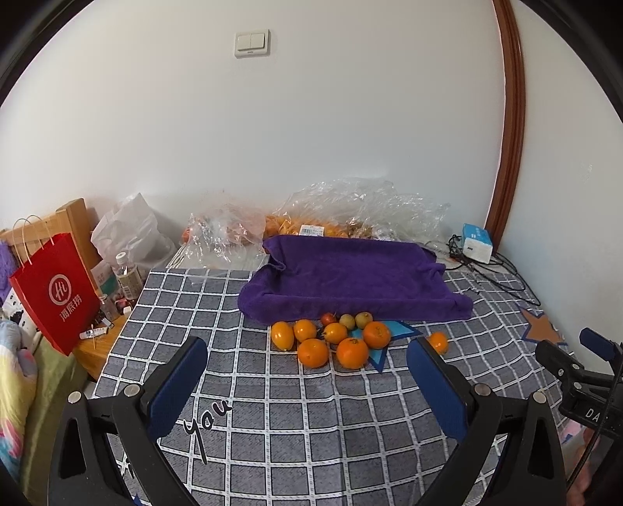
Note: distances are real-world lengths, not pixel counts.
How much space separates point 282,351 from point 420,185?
1.940ft

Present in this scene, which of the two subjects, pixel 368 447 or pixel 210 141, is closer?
pixel 368 447

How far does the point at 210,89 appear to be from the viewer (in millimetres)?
451

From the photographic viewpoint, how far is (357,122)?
524mm

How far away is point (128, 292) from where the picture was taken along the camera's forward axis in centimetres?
45.3

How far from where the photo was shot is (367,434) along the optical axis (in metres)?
0.213

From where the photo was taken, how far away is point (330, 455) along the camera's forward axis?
194mm

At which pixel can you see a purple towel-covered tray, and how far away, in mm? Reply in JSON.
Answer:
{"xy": [351, 273], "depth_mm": 469}

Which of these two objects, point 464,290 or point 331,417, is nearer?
point 331,417

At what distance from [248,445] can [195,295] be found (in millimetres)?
274

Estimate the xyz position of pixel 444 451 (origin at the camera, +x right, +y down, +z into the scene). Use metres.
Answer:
(0.158, 0.210, 0.182)

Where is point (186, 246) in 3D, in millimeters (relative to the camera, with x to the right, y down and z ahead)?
(-247, -48, 443)

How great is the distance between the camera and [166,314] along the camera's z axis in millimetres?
344

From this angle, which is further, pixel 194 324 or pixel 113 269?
pixel 113 269

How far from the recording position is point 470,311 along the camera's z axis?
366mm

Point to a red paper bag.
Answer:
(58, 292)

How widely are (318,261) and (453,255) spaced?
1.237 feet

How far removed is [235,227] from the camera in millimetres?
497

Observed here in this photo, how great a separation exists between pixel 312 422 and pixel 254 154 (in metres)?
0.597
